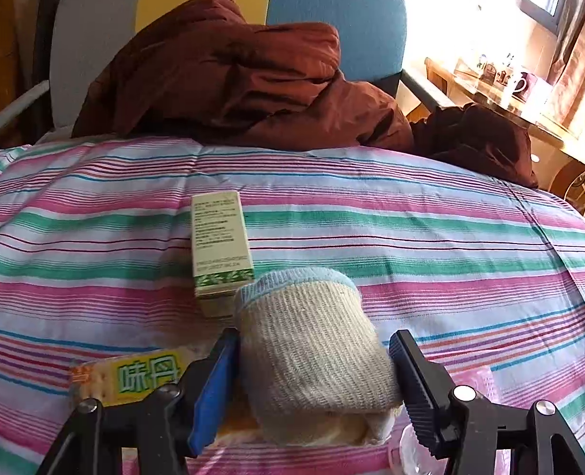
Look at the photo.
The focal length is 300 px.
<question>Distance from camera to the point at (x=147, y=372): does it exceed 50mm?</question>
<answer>yes</answer>
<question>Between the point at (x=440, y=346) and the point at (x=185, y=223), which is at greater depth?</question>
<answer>the point at (x=185, y=223)</answer>
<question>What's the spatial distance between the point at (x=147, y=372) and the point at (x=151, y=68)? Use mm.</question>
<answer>225mm</answer>
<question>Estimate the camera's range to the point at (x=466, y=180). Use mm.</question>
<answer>281mm</answer>
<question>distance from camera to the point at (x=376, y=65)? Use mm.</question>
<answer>674mm</answer>
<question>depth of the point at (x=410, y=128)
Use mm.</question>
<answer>359mm</answer>
